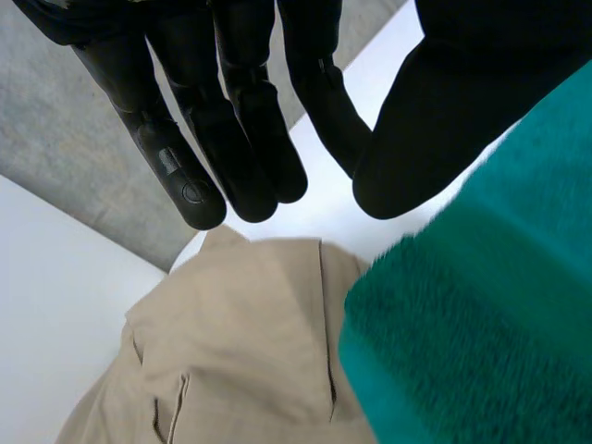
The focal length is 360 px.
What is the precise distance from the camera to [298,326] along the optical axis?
21.1 centimetres

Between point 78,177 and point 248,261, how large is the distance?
0.40 metres

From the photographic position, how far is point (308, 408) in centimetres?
17.5

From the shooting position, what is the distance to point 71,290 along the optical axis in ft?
1.37

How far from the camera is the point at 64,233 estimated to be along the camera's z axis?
1.617 ft

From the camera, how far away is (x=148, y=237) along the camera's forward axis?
0.60 m

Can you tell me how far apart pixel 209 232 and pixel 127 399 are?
168mm

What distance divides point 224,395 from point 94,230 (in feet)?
1.54

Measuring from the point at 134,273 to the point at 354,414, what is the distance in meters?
0.47

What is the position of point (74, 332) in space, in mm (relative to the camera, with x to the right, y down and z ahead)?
(-231, 112, 374)

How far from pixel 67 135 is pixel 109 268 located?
19.8cm

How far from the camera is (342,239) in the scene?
0.29 meters

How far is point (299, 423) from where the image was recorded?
16.7 centimetres

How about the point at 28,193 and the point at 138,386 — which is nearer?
the point at 138,386

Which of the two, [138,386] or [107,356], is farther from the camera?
[107,356]

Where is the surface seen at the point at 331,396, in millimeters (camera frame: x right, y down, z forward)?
(17, 83, 174)

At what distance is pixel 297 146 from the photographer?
514 millimetres

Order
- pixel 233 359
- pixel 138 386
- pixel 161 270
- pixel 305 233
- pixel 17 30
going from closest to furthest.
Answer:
pixel 233 359 < pixel 138 386 < pixel 305 233 < pixel 17 30 < pixel 161 270

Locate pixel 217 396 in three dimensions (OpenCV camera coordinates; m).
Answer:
(-0.041, 0.088, 0.186)

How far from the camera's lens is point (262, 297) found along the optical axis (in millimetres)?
240

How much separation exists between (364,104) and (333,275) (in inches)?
11.52

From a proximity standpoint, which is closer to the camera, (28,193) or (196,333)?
(196,333)

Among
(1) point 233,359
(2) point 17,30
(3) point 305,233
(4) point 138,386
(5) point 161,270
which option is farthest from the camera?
(5) point 161,270
